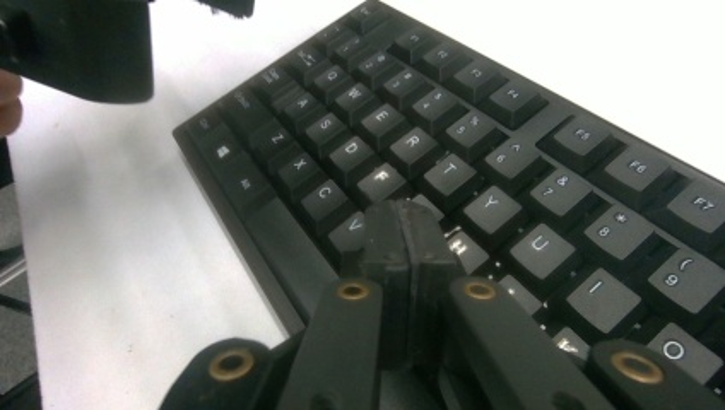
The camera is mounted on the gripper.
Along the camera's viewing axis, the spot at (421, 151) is 135 millimeters out.
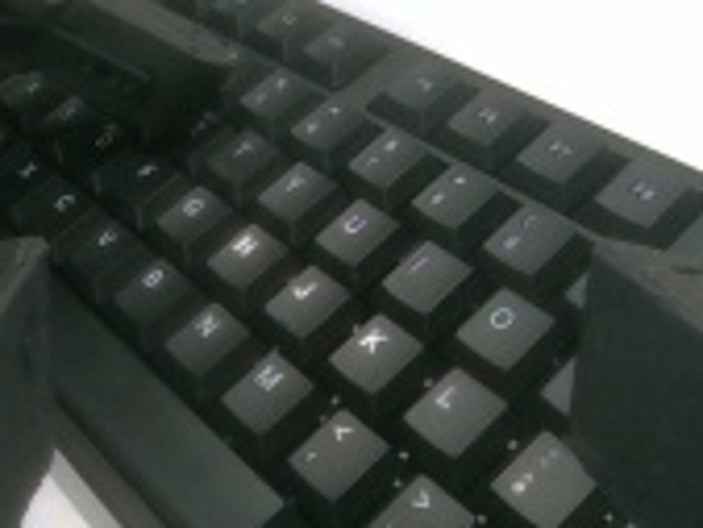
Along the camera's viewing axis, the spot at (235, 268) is 189 millimeters out.
